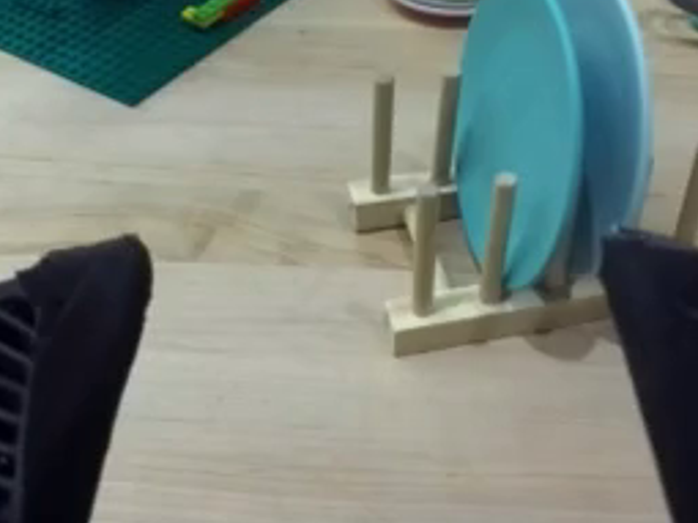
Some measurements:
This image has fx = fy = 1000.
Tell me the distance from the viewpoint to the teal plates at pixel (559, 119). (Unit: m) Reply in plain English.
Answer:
The teal plates at pixel (559, 119) lies at roughly 0.32 m from the camera.
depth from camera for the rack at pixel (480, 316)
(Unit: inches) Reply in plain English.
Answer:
Measured from the camera, the rack at pixel (480, 316) is 14 in away.
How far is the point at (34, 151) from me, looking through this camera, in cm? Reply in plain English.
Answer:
The point at (34, 151) is at a depth of 46 cm.
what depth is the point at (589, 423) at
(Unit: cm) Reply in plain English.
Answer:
The distance between the lens and the point at (589, 423) is 35 cm.
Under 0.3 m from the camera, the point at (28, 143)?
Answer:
nope
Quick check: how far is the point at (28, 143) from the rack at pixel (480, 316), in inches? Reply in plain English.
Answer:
The 3D distance between the point at (28, 143) and the rack at pixel (480, 316) comes to 9 in.
